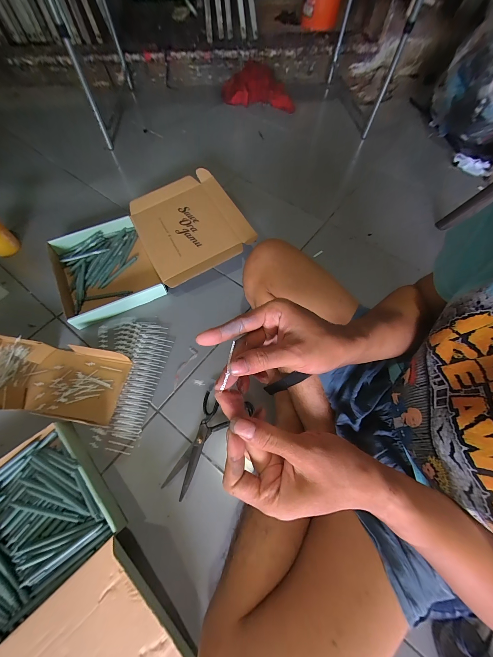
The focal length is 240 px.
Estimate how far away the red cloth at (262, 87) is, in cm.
111.0
